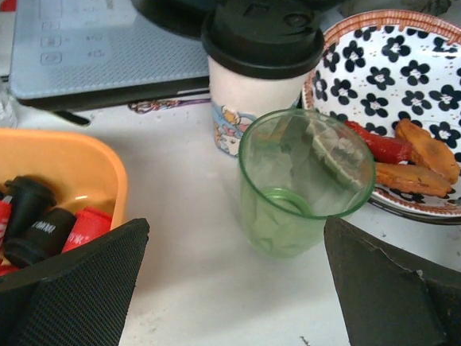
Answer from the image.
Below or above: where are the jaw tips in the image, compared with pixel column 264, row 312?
In the image, the jaw tips are above pixel column 264, row 312.
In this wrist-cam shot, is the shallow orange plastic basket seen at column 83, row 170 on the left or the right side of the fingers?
Pretty sure it's left.
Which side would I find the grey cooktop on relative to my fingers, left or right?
Left, I think.
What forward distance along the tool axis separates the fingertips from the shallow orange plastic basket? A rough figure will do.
I'd say 81 mm.
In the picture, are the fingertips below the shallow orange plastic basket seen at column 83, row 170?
Yes.
